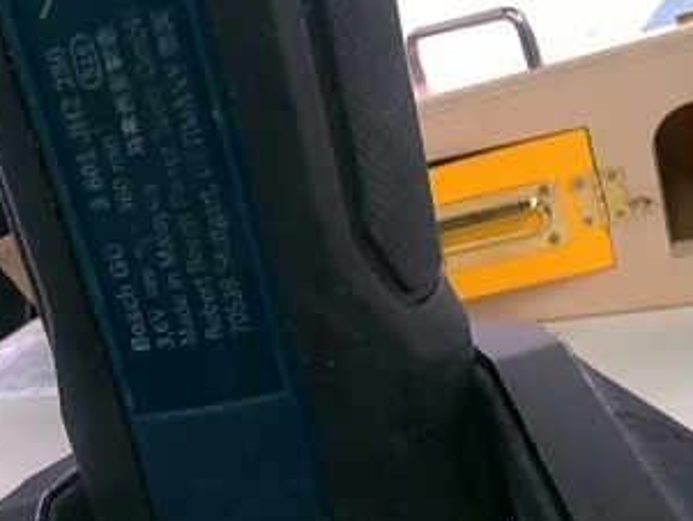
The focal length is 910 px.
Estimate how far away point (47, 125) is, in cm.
6.2
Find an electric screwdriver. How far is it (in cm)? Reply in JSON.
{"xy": [169, 8], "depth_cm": 5.8}
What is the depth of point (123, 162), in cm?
6.2
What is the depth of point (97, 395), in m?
0.069
